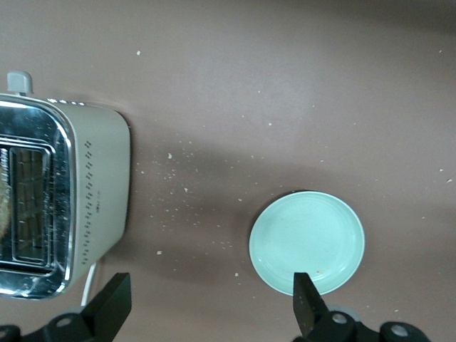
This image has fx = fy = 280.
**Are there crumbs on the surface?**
Yes, scattered crumbs.

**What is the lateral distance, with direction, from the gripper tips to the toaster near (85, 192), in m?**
0.170 m to the left.

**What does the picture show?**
A toaster and a round pale turquoise plate sit on a crumb-strewn grey-brown surface, with black gripper fingers at the bottom edge.

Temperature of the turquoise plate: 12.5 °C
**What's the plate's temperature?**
The plate's temperature is 12.5 °C.

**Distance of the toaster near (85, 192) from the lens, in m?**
0.341 m.

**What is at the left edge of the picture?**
A toaster

